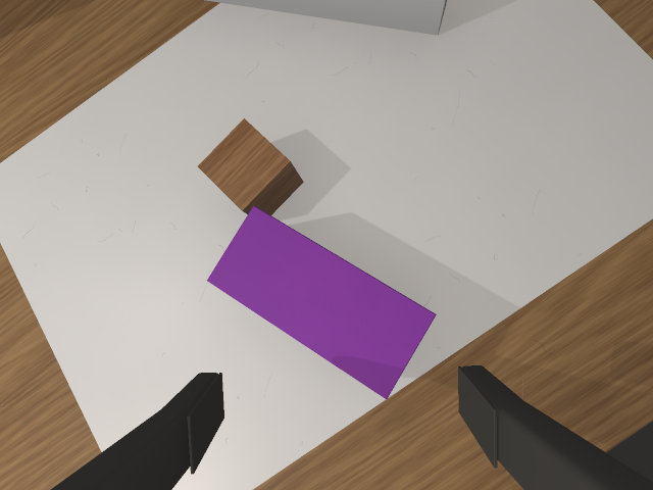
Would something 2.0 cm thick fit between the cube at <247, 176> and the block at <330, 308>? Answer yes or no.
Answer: no
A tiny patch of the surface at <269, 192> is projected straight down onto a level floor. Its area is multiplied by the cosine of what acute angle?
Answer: 90°
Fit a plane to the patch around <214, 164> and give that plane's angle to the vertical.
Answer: 90°
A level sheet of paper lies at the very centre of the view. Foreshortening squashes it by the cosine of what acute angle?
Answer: 11°
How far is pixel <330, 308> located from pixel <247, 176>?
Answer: 8.8 cm
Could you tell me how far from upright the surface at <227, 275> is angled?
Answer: 90°
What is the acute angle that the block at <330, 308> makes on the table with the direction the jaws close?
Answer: 33°
